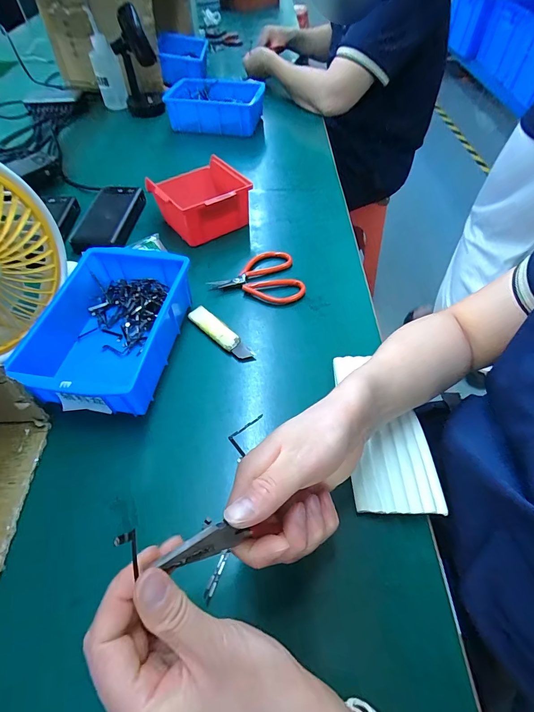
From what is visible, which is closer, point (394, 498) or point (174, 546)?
point (174, 546)

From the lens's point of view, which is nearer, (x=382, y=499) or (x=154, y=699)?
(x=154, y=699)

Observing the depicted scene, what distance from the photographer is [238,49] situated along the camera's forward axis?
1.211 m

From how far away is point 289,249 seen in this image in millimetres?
530

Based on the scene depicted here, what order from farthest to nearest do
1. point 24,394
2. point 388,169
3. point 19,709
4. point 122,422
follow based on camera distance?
point 388,169 → point 122,422 → point 24,394 → point 19,709

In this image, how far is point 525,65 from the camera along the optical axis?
1.877 meters

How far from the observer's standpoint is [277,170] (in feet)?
2.277

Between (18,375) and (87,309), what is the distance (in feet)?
0.475

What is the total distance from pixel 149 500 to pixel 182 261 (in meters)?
0.270

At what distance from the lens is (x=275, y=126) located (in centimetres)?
80.9

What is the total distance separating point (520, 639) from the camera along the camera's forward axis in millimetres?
270

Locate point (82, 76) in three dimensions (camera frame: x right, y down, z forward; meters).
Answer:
(-0.561, -0.852, 1.061)

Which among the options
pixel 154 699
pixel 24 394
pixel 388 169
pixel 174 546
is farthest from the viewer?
pixel 388 169

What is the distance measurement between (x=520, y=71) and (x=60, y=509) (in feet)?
9.167

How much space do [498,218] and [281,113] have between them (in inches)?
26.21

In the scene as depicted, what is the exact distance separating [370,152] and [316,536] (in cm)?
106.9

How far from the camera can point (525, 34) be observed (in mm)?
1862

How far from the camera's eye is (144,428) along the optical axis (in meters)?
0.363

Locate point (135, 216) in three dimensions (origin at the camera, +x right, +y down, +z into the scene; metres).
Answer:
(-0.215, -0.227, 0.569)

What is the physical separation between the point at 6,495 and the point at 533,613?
0.435 m

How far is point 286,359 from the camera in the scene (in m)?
0.411

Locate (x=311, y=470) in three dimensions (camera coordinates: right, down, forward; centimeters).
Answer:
(2.7, 7.1, 21.5)

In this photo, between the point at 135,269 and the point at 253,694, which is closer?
the point at 253,694
